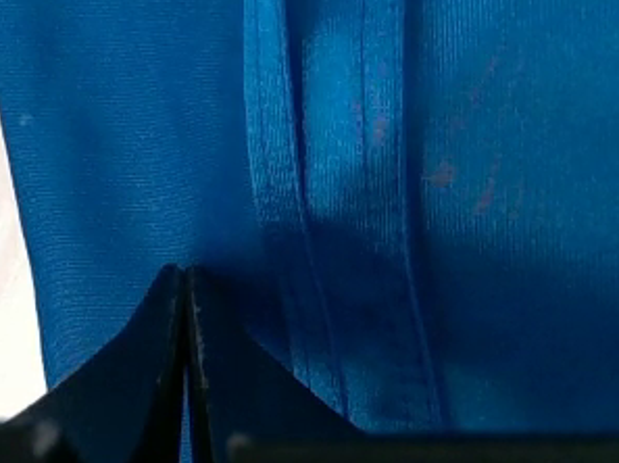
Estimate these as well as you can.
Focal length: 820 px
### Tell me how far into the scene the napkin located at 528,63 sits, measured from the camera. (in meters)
~0.111 meters

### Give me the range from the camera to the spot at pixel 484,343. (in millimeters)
~125 millimeters

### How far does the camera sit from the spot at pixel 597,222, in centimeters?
~11.3 centimeters

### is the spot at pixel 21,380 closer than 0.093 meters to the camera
no

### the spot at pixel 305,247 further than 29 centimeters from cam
no

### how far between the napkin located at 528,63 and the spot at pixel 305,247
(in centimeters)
~4.3 centimeters

